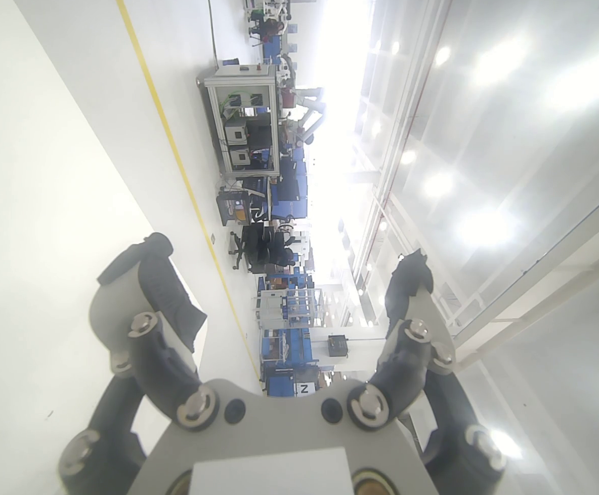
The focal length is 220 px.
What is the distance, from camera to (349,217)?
26.417 ft

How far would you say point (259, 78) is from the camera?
2.671 meters

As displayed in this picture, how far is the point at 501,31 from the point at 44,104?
604.6 cm

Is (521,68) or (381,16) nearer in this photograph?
(521,68)

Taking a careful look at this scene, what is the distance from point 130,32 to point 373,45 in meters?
7.519

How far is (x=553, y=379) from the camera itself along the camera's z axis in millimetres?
4219

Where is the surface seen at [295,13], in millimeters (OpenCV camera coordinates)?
(-118, -6463, 6320)

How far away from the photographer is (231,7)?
4102 mm

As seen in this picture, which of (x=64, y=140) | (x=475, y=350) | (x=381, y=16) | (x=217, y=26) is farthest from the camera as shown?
(x=381, y=16)

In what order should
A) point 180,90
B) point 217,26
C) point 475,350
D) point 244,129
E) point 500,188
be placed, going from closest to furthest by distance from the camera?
point 180,90, point 244,129, point 217,26, point 500,188, point 475,350

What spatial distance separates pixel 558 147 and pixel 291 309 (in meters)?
5.848

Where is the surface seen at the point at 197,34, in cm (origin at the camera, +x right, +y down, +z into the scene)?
(-119.0, -245.7, 258.8)

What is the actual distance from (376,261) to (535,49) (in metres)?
5.747

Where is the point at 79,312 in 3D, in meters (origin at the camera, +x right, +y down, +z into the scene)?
(-0.353, 0.105, 0.344)

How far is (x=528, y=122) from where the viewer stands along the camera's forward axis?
367.3 cm

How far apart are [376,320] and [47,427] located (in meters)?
8.471

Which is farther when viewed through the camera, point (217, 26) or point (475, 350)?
point (475, 350)

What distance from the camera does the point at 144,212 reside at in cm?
158.9

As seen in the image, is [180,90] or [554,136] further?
[554,136]

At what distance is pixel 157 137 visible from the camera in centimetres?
178.3

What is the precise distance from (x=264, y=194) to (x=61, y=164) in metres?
3.215

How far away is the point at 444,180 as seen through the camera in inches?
207.50

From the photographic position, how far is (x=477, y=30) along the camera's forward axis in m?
4.192
